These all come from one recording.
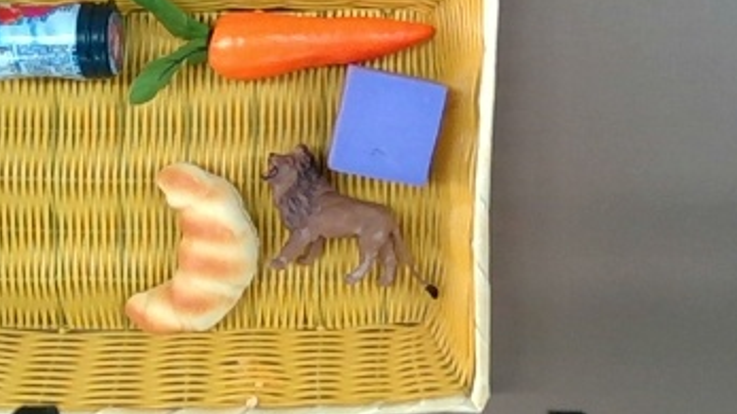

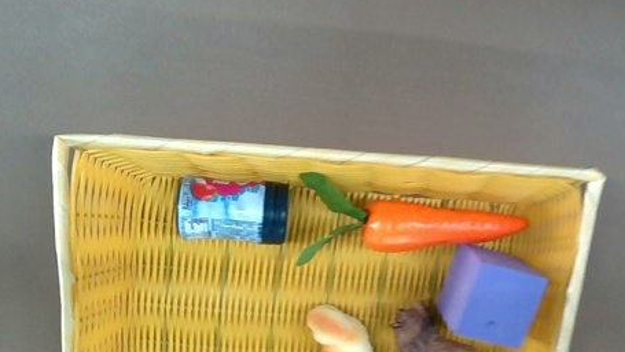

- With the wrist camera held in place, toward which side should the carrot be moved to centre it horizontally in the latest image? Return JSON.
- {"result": "left"}
